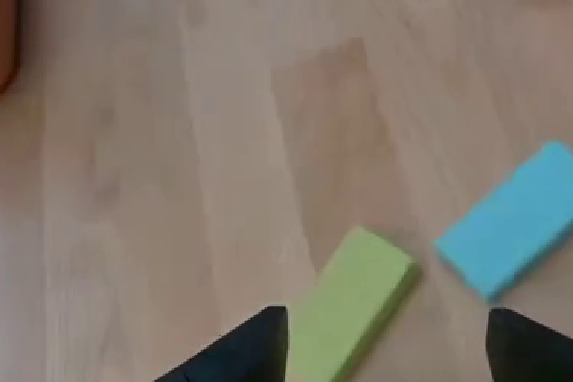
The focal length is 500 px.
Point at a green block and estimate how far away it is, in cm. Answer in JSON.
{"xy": [351, 306], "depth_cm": 18.7}
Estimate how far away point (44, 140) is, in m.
0.28
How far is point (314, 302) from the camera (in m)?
0.19
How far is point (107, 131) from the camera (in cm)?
26.8
